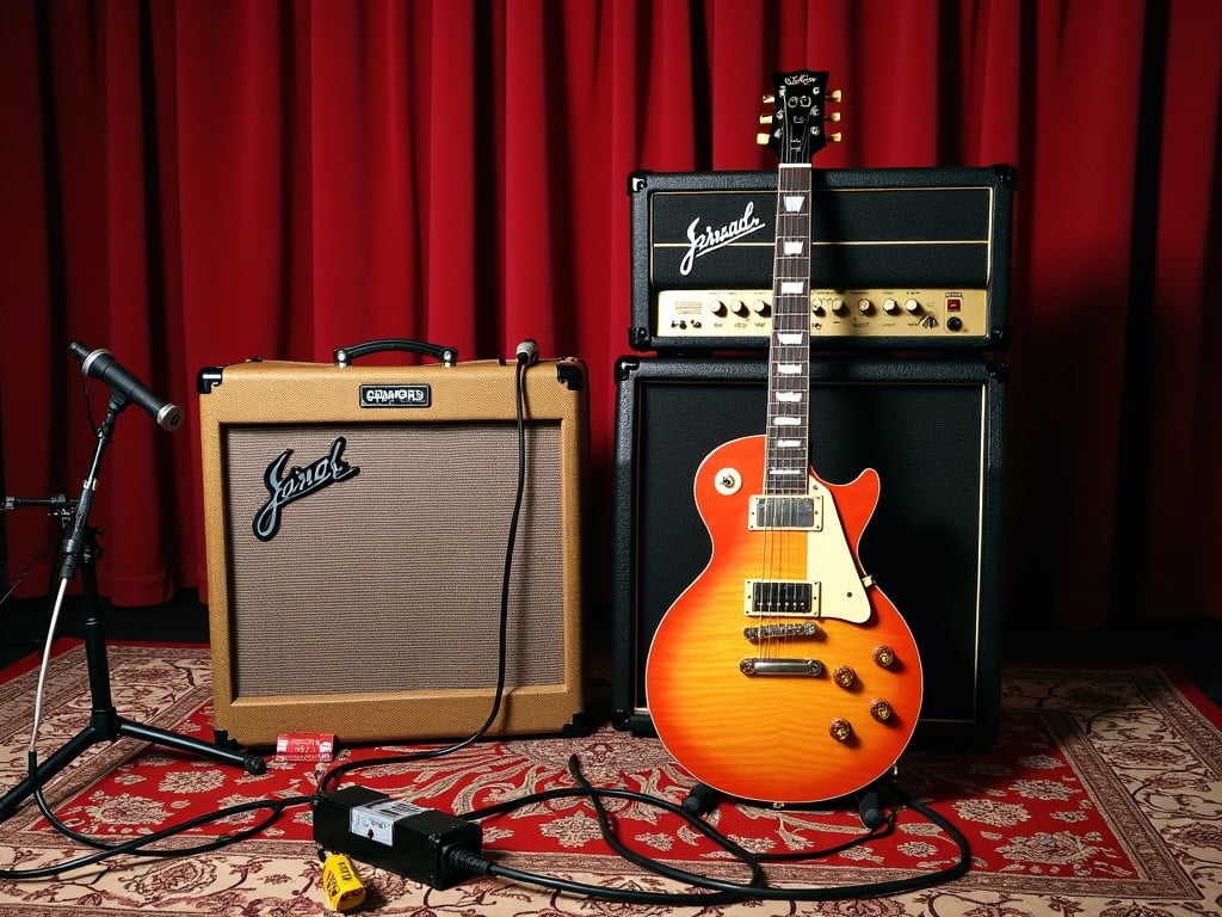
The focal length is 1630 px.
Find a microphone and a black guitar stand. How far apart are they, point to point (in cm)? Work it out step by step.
Microphone: at (125, 385), depth: about 214.8 cm
Black guitar stand: at (862, 797), depth: about 215.2 cm
Offset in the image plane: about 111.1 cm
Depth offset = 215.2 - 214.8 = 0.4 cm
Total distance = sqrt(offset in the image plane^2 + depth offset^2) = sqrt(111.1^2 + 0.4^2) = 111.1 cm
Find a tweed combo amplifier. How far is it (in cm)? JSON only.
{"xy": [394, 547], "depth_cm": 235.4}
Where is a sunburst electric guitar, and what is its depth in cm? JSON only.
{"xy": [785, 571], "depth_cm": 213.3}
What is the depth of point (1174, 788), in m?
2.24
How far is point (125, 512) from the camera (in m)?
3.08
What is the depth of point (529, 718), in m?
2.39
